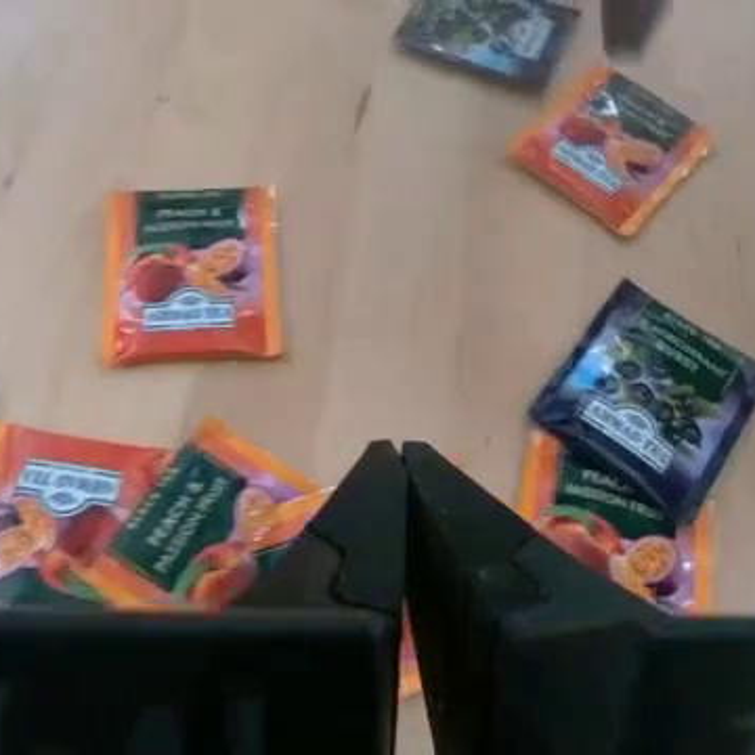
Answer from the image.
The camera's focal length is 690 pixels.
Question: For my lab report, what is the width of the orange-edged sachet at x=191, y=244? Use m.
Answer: It's about 0.064 meters across.

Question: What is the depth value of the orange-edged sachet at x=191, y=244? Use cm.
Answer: The camera is 26.5 centimeters from the orange-edged sachet at x=191, y=244.

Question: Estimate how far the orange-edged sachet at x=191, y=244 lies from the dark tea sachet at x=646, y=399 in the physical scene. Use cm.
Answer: 17.8 centimeters or so.

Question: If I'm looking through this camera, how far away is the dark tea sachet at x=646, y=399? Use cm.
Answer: Roughly 24.4 centimeters.

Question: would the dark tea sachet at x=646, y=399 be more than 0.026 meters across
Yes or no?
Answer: yes

